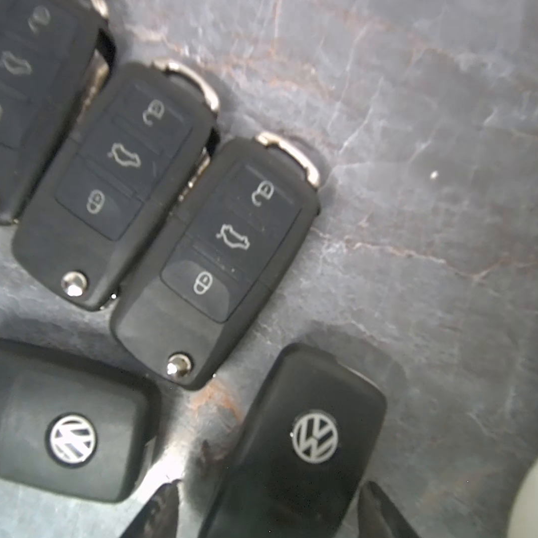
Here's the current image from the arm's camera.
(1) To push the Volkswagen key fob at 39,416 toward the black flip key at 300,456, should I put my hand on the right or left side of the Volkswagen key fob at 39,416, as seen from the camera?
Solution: Left
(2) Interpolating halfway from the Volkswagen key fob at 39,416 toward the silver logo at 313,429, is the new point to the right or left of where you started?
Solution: Right
